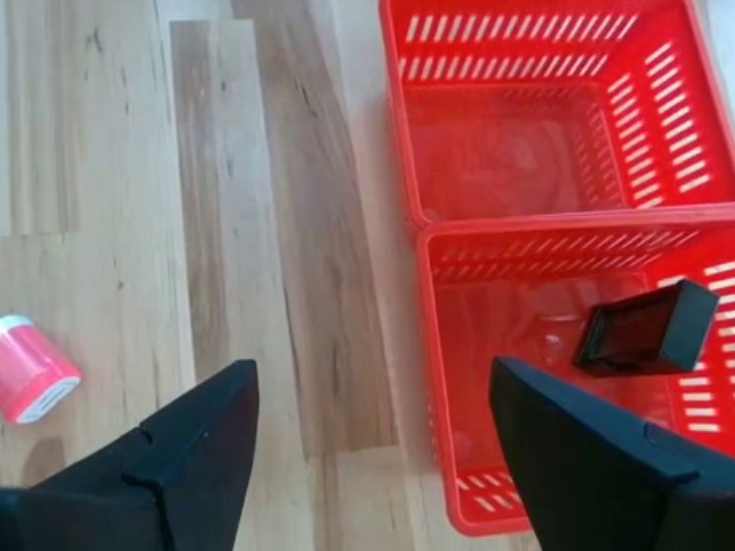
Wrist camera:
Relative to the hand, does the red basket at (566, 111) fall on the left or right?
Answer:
Right.
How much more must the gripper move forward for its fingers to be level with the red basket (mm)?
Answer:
212 mm.
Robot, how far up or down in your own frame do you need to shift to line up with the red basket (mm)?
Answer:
Up 47 mm.
